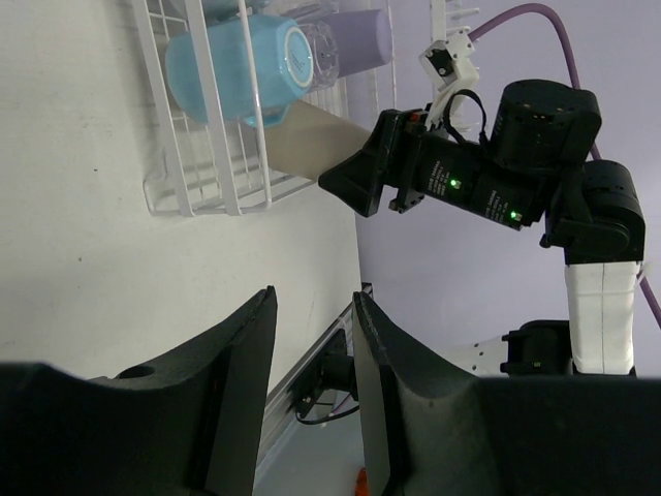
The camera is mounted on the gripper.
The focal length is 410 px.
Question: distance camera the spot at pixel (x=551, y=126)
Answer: 289 mm

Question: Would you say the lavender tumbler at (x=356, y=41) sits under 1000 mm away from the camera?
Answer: Yes

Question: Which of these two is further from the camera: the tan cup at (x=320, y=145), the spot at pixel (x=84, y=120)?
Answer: The tan cup at (x=320, y=145)

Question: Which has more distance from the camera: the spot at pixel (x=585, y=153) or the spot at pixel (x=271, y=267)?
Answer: The spot at pixel (x=271, y=267)

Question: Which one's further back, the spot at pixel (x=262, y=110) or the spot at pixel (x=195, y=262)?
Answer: The spot at pixel (x=195, y=262)

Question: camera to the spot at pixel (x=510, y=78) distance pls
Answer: 713 mm

